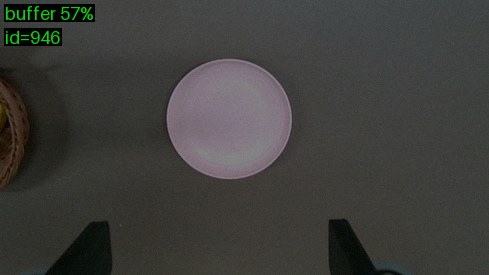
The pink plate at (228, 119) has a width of 198mm.
